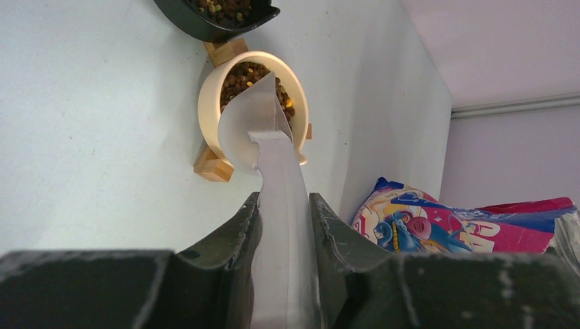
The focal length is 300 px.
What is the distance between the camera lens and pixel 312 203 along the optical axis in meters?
0.132

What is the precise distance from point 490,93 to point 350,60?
1.909 ft

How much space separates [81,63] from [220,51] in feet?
0.406

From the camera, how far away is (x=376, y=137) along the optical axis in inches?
22.84

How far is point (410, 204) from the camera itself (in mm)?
392

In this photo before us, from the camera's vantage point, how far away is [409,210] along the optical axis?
38.7 centimetres

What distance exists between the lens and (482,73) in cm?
79.0

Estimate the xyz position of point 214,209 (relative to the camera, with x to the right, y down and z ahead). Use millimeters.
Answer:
(-86, 49, 327)

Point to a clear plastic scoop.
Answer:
(263, 131)

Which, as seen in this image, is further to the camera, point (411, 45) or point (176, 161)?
point (411, 45)

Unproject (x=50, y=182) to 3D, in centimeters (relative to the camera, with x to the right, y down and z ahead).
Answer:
(-18.7, 1.4, 22.6)

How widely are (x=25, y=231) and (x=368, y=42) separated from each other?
565mm

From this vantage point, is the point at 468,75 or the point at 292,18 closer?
the point at 292,18

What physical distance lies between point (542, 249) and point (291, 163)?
0.897ft

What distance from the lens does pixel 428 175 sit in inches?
30.37

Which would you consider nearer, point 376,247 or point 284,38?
point 376,247

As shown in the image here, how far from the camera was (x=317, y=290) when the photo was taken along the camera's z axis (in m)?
0.107

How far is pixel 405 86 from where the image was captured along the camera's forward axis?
67.6 cm
